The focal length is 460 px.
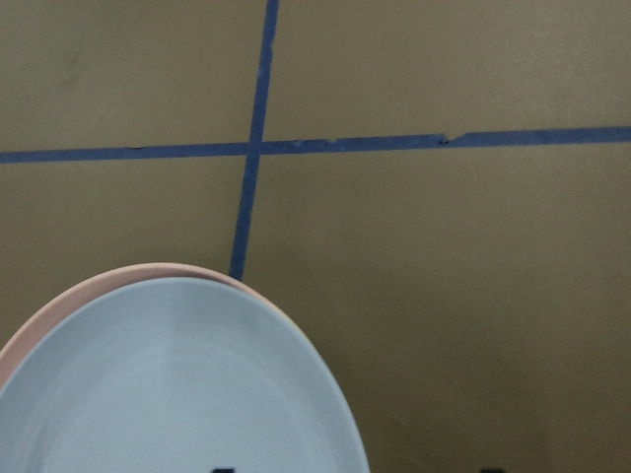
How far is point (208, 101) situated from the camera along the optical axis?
0.339m

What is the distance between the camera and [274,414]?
9.69 inches

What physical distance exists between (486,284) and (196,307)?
164mm

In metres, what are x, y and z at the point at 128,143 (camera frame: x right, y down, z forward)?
(-0.142, -0.069, 0.344)

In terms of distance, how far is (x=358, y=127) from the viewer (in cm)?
30.1

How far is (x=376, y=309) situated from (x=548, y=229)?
10.6cm

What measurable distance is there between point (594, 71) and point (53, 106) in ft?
1.309

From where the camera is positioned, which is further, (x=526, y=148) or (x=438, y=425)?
(x=526, y=148)

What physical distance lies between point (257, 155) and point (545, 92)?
186 mm

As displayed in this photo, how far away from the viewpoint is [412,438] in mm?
239

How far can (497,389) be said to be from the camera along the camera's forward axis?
23.7 cm

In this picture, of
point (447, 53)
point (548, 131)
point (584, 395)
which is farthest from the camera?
point (447, 53)

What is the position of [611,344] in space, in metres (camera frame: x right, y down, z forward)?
(0.150, 0.056, 0.231)

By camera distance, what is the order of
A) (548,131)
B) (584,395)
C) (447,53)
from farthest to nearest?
(447,53), (548,131), (584,395)

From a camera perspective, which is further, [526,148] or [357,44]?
[357,44]

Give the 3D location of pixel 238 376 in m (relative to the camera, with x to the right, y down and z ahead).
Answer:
(-0.044, 0.080, 0.256)

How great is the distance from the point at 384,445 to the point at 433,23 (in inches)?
10.63

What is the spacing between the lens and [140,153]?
1.110 feet

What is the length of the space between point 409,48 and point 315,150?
95 millimetres

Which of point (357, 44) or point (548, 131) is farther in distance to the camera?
point (357, 44)

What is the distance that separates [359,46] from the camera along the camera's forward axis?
1.051 feet

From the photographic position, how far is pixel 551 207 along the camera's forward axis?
25.7 centimetres

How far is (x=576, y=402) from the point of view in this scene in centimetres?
22.7
